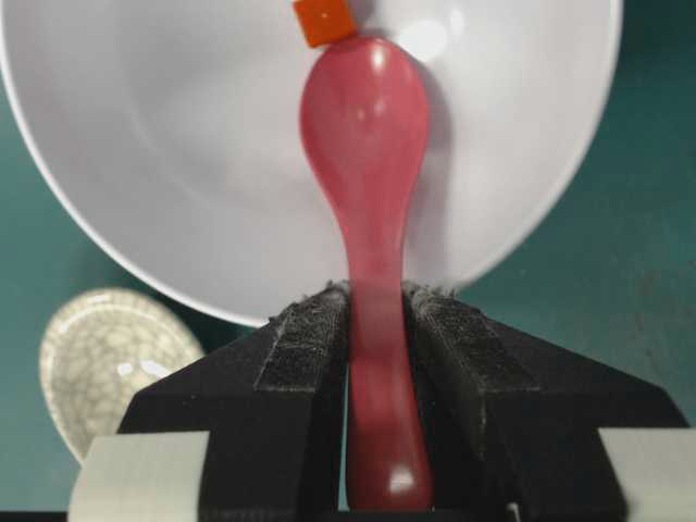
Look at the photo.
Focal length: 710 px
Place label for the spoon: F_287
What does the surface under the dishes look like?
It is a plain, dark teal-green surface.
what's the gap in depth from the spot at column 377, row 442 to the spot at column 437, row 53
Report lengths in cm. Just the number.
8.3
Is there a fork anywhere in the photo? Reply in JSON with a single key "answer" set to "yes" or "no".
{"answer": "no"}
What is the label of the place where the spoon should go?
F_287
Do you think the spot at column 48, row 430 or the spot at column 295, row 264 is closer to the camera?
spot at column 295, row 264
Of the spot at column 158, row 409 and the red block at column 324, row 21, is the latter farther from the camera?
yes
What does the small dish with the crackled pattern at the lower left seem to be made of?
It seems to be made of glazed ceramic.
